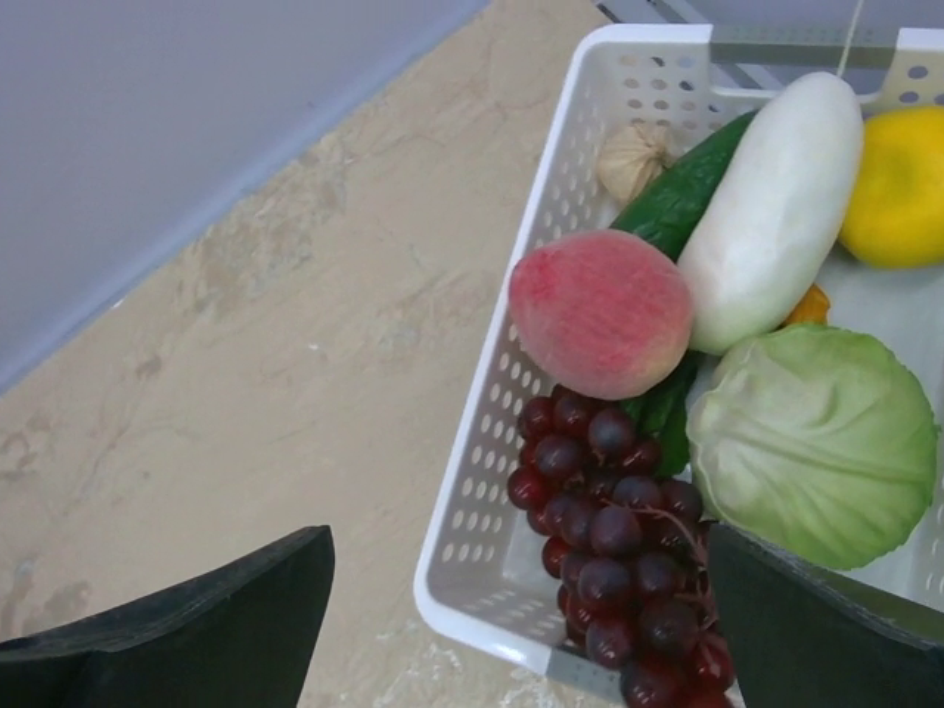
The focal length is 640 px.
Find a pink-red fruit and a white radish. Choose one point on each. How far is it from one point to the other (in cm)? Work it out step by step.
Pink-red fruit: pixel (599, 298), depth ≈ 24.4 cm
White radish: pixel (764, 235), depth ≈ 26.5 cm
Offset in the image plane ≈ 7.7 cm
Depth offset = 26.5 - 24.4 = 2.1 cm
Distance = sqrt(offset in the image plane^2 + depth offset^2) = sqrt(7.7^2 + 2.1^2) = 8.0 cm
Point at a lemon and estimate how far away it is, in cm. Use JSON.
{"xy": [929, 185], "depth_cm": 27.0}
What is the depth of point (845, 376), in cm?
23.8
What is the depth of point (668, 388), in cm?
30.5
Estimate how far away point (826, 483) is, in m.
0.232
